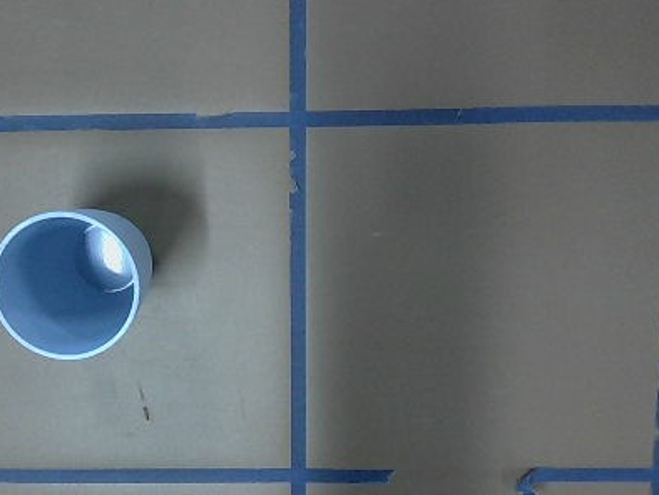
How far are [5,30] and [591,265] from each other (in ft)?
1.305

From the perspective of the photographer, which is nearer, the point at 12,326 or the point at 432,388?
the point at 12,326

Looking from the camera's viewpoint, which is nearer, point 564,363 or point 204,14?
point 204,14

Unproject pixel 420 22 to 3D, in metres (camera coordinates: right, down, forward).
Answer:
(0.055, -0.138, 0.485)

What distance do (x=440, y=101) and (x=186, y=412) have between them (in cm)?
26.0

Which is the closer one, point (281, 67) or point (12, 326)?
point (12, 326)

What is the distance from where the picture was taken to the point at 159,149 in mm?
486

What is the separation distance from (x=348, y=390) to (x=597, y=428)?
0.545 ft

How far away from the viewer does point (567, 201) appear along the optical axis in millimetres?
506

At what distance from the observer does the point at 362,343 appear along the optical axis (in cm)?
51.2

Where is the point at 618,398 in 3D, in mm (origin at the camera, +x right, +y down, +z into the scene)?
(188, 99, 527)

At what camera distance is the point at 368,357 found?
0.513m

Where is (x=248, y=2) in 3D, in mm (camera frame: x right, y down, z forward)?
(-50, -151, 476)

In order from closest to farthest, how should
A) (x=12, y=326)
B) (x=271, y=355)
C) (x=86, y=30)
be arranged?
(x=12, y=326), (x=86, y=30), (x=271, y=355)

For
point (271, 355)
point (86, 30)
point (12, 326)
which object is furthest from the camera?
point (271, 355)

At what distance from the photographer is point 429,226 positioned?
19.82 inches

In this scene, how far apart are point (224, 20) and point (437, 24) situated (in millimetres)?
130

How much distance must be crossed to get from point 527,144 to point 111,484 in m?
0.353

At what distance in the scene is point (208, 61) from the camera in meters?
0.480

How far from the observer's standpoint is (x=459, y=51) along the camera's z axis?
0.489 m

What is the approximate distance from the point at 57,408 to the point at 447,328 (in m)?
0.265

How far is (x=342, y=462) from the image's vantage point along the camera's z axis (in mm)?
523

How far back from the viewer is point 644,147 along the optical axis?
0.504 m
